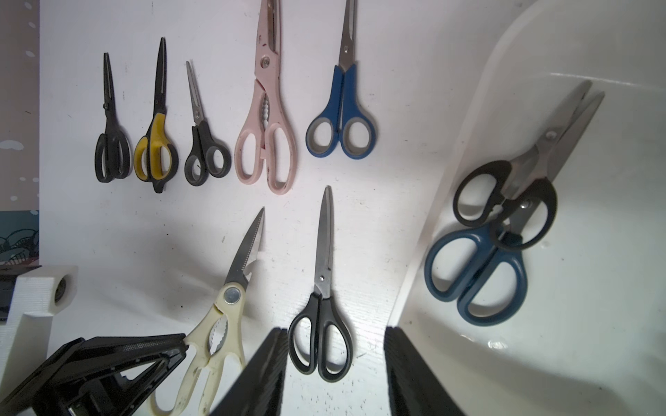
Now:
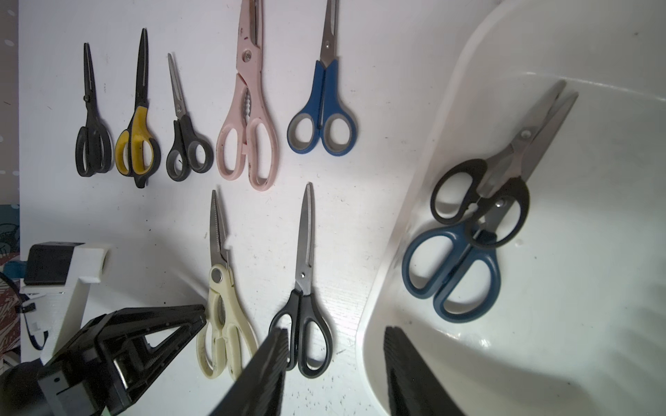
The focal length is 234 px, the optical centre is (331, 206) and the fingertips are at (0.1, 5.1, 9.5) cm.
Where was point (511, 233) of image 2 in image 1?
[538, 235]
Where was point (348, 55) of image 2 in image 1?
[366, 59]
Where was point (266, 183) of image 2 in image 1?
[284, 187]
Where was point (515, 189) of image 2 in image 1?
[541, 190]
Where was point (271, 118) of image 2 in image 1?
[290, 122]
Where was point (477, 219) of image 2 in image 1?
[502, 221]
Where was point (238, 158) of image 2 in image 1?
[256, 163]
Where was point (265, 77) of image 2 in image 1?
[283, 82]
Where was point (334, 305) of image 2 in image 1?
[354, 308]
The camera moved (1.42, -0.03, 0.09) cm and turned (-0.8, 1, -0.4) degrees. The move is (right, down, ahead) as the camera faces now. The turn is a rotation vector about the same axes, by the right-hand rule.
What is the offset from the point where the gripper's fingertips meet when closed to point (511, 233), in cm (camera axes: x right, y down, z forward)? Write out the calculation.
In image 1: (538, 235)
Lens distortion: small
Without the rotation = (538, 235) rotated by (0.8, -1, 0.4) degrees = (530, 233)
Shift in x = 530 - 511 = 19 px
Pixels from centre = 530 - 331 = 199 px
Depth = (focal length * move right - pixels from centre * move ahead) / shift = (234 * 1.42 - 199 * 0.09) / 19 = (332.28 - 17.91) / 19 = 314.37 / 19 = 16.5 cm
Right of the camera = (x - centre x) * depth / focal length = (511 - 331) * 16.5 / 234 = 12.7 cm
Down from the camera = (y - centre y) * depth / focal length = (233 - 206) * 16.5 / 234 = 1.9 cm
From the fingertips = (right, down, depth) - fingertips = (12.7, 1.9, 16.5) - (0.1, 5.1, 9.5) = (12.6, -3.2, 7.0) cm
Between the fingers? no
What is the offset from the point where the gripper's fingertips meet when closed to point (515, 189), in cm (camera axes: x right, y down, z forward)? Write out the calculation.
In image 1: (541, 190)
Lens distortion: small
Without the rotation = (541, 190) rotated by (0.8, -1, 0.4) degrees = (534, 188)
Shift in x = 534 - 515 = 19 px
Pixels from centre = 534 - 331 = 203 px
Depth = (focal length * move right - pixels from centre * move ahead) / shift = (234 * 1.42 - 203 * 0.09) / 19 = (332.28 - 18.27) / 19 = 314.01 / 19 = 16.5 cm
Right of the camera = (x - centre x) * depth / focal length = (515 - 331) * 16.5 / 234 = 13.0 cm
Down from the camera = (y - centre y) * depth / focal length = (189 - 206) * 16.5 / 234 = -1.2 cm
From the fingertips = (right, down, depth) - fingertips = (13.0, -1.2, 16.5) - (0.1, 5.1, 9.5) = (12.9, -6.3, 7.0) cm
Between the fingers? no
